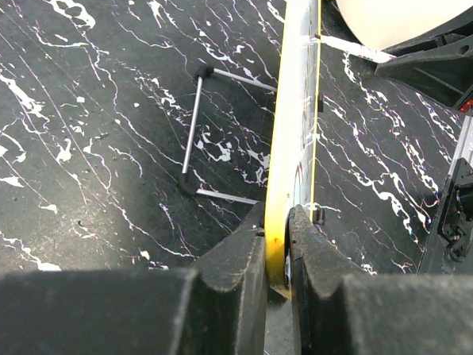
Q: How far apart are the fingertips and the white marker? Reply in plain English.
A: That's about 22.3 cm.
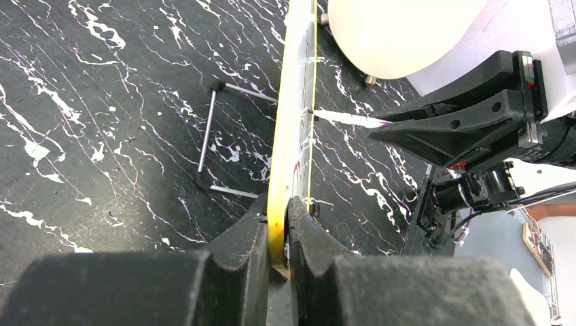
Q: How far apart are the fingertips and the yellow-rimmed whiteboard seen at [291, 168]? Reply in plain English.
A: That's about 3.2 cm.
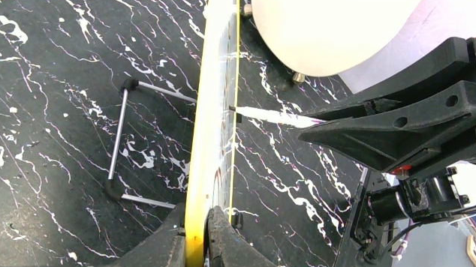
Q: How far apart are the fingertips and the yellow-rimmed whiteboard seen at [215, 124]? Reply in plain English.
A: That's about 4.4 cm.
